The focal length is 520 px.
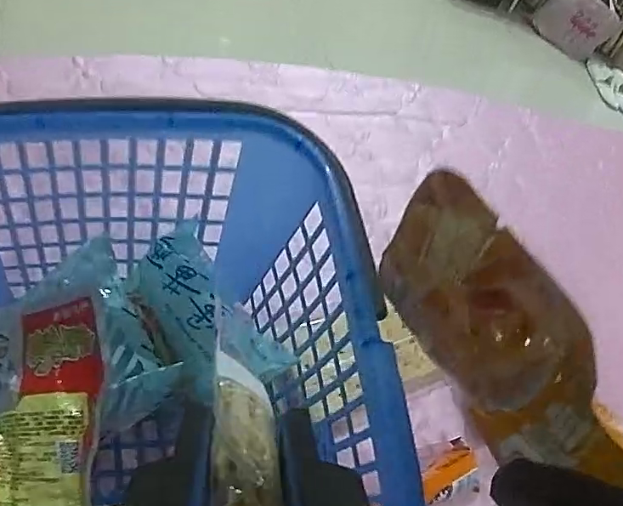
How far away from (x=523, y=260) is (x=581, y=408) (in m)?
0.038

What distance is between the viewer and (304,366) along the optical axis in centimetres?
20.0

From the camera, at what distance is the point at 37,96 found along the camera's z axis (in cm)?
32.4

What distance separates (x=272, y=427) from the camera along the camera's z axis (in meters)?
0.105

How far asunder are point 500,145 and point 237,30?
85.3cm

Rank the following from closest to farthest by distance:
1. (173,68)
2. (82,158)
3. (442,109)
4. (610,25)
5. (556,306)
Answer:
1. (556,306)
2. (82,158)
3. (173,68)
4. (442,109)
5. (610,25)

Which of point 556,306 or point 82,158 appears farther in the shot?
point 82,158

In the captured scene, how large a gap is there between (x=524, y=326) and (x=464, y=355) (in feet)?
0.055

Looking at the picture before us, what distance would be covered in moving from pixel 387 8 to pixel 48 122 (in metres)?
1.398

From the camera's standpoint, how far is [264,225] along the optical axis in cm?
22.1

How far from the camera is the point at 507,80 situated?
54.70 inches

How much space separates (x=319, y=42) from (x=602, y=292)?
0.972 m

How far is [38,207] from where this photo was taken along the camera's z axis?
200 mm

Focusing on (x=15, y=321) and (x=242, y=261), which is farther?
(x=242, y=261)

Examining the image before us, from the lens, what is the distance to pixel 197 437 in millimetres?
95

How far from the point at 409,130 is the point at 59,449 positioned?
348 mm

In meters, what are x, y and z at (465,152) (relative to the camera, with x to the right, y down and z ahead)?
(0.132, -0.085, 0.427)

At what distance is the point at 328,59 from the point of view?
1158 millimetres

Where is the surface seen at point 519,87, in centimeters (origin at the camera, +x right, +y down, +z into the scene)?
(61.9, -48.5, 139.4)

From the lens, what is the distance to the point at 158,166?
20.0 centimetres

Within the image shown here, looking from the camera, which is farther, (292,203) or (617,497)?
(292,203)

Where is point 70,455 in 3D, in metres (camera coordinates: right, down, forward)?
(-0.091, 0.077, 0.173)

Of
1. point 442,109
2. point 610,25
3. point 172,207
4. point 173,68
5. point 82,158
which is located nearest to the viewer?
point 82,158
